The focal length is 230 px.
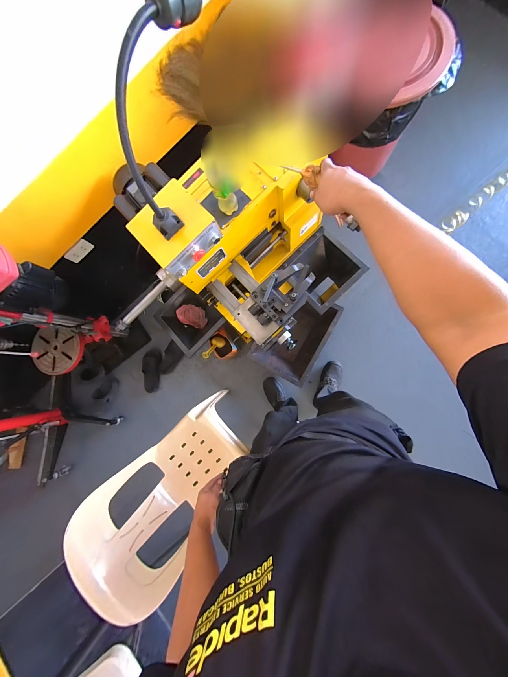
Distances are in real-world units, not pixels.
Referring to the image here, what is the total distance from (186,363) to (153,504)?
0.75m

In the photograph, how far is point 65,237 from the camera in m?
0.96

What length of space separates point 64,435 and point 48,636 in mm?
862

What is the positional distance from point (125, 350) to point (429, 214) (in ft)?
6.93

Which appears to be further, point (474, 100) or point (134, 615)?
point (474, 100)

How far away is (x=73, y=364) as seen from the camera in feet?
3.91

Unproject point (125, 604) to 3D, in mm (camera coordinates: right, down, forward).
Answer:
(-359, 743, 649)

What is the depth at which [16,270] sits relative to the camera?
28.09 inches

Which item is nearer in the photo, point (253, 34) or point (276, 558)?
point (276, 558)

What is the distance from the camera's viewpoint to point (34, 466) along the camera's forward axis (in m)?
1.61

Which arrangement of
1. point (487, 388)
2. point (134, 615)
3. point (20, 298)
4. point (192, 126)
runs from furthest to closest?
point (192, 126) > point (20, 298) > point (134, 615) > point (487, 388)

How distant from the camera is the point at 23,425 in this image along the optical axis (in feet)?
4.65

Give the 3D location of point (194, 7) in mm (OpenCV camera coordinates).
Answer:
(-110, -607, 426)

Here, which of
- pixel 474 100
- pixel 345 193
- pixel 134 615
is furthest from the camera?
pixel 474 100

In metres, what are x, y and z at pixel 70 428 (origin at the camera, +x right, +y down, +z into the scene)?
(-1.136, 0.555, 1.436)

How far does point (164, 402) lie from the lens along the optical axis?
1.52 metres

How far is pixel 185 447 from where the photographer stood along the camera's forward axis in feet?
3.29

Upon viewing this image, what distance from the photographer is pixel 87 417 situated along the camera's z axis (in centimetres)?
145.8

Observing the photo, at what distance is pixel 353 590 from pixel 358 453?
210mm

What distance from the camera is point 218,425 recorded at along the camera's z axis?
0.99 metres

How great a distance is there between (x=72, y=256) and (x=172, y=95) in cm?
74.4

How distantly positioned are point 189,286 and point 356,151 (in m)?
1.19

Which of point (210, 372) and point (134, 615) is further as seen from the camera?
point (210, 372)
